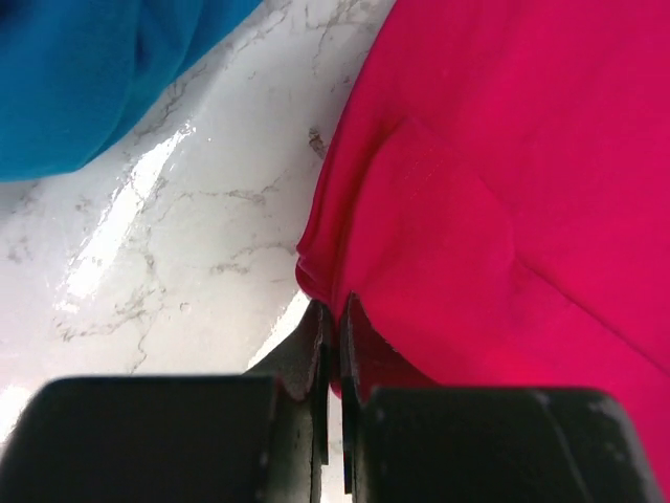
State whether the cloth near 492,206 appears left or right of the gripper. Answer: Relative to the end effector, the cloth near 492,206 falls on the right.
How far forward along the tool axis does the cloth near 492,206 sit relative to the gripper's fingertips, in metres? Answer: In the gripper's forward direction, the gap from the tips to the cloth near 492,206 measures 0.06 m.
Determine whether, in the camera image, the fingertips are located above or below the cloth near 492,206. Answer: The fingertips appear below the cloth near 492,206 in the camera image.
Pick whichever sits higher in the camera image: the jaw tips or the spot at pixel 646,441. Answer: The jaw tips are higher in the camera image.
